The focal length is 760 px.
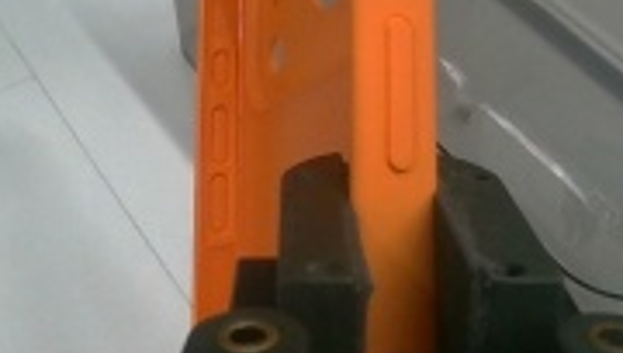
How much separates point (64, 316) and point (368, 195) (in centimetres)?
21.0

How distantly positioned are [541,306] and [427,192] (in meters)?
0.024

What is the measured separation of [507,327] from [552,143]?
26.7 cm

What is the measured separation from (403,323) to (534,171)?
0.797ft

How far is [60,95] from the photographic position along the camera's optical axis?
12.95 inches

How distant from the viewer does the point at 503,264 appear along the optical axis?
0.247 feet

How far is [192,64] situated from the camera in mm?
336

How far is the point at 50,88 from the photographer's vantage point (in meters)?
0.330

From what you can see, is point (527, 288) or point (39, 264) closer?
point (527, 288)

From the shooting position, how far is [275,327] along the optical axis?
0.071m

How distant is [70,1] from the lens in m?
0.360

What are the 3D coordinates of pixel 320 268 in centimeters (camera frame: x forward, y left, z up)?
(7.6, -0.1, -0.9)

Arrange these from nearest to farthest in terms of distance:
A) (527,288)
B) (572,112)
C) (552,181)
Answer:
(527,288)
(552,181)
(572,112)

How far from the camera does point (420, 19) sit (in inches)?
3.81

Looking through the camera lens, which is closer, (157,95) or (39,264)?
(39,264)

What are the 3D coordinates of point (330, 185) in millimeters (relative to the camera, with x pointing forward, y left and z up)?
(96, -2, -1)

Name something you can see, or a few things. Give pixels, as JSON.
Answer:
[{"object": "orange phone case", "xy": [344, 29]}]

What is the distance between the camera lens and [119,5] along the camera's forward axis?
361 mm
